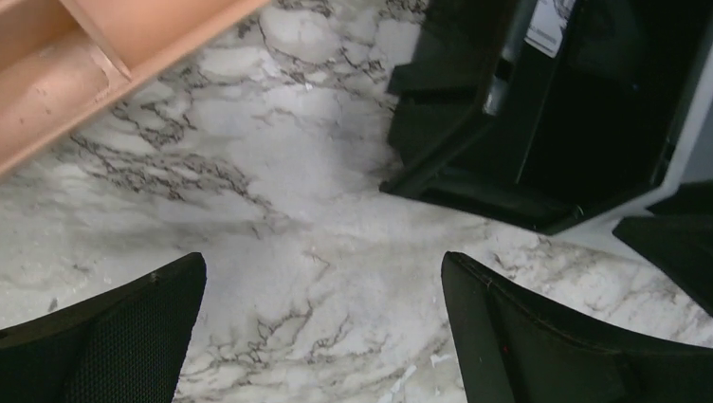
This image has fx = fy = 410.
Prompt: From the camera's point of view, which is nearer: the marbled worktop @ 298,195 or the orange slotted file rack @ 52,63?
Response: The orange slotted file rack.

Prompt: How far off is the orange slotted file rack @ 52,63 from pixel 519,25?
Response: 16.8 centimetres.

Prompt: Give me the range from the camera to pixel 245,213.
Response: 19.9 centimetres.

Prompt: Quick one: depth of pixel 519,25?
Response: 14.5 centimetres.

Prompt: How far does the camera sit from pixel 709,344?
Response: 42.7 centimetres.

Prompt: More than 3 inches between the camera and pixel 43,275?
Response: Yep.

